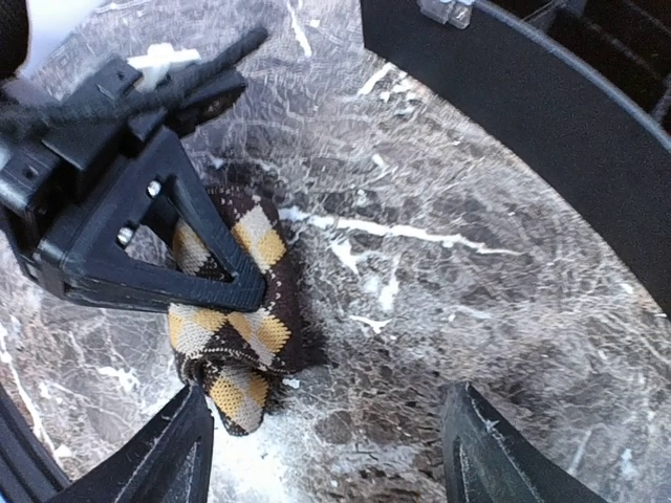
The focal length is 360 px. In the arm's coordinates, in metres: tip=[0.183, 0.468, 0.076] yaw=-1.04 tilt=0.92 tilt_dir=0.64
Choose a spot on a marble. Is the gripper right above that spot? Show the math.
Marble: at (448, 269)
Going straight down, the gripper lands at: (345, 426)
Error right in the image ≈ 0.050 m
Error up in the image ≈ 0.070 m
Image right, in the arm's axes = (cos(yaw), sin(yaw)) = (cos(-1.04), sin(-1.04)) = (0.506, -0.862)
Image up, in the arm's axes = (-sin(yaw), cos(yaw)) = (0.862, 0.506)
Move = error right * image right + error up * image up = 0.050 * (0.506, -0.862) + 0.070 * (0.862, 0.506) = (0.086, -0.008) m
Target = tip + move = (0.183, 0.468) + (0.086, -0.008) = (0.269, 0.460) m
Length of the move = sqrt(0.086^2 + (-0.008)^2) = 0.086 m
Lined up (within 0.02 m)? 0.086 >= 0.02, so no
